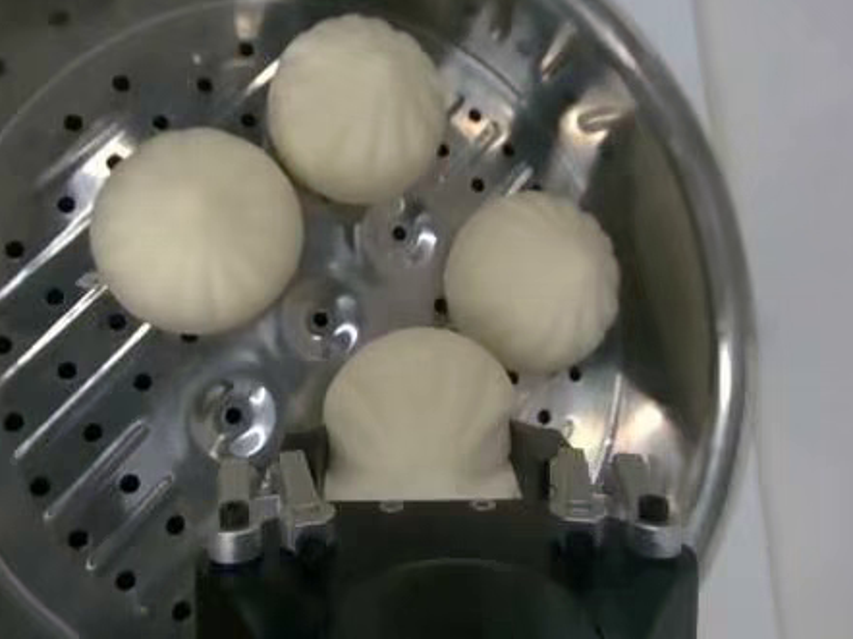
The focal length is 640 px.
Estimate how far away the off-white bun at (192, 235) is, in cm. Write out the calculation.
True size ≈ 7.3 cm
Opposite edges: (123, 305), (270, 159)
Size in the image = √((270 − 123)² + (305 − 159)²) = 207 px
Depth = focal length × true size ÷ size in the image = 640 × 7.3 ÷ 207 = 22.6 cm
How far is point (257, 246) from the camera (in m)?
0.223
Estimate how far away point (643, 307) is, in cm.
25.8
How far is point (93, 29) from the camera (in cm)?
24.5
